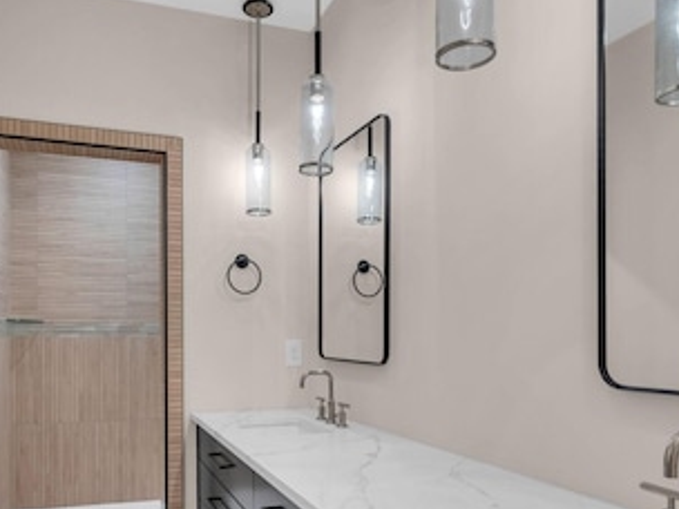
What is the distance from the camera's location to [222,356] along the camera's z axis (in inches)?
103

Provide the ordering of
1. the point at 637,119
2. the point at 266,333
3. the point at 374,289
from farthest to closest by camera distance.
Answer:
the point at 266,333 → the point at 374,289 → the point at 637,119

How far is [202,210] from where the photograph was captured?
8.75ft

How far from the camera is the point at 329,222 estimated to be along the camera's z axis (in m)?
2.64

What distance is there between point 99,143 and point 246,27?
0.91 m

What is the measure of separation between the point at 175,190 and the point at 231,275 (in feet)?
1.50

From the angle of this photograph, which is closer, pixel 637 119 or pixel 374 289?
pixel 637 119

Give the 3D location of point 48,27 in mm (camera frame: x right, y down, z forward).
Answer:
(-1267, -961, 2507)

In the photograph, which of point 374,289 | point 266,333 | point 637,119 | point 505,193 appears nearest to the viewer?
point 637,119

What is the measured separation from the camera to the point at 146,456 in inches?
112

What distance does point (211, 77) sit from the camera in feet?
9.17

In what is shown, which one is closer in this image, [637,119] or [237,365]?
[637,119]

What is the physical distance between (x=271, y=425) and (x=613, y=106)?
165 cm

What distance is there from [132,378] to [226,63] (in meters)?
1.74

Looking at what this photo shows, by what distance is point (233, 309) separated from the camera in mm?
2672

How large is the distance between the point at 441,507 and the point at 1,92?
235 centimetres

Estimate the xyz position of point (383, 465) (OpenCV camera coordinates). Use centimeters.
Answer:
(12, 61, 163)

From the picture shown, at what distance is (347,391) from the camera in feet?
8.14

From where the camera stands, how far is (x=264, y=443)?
194 cm

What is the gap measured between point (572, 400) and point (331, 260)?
4.46 ft

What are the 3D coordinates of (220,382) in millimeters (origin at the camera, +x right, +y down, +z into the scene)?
(-563, 600, 2597)

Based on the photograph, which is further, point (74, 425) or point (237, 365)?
point (74, 425)

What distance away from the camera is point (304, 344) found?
9.14 ft
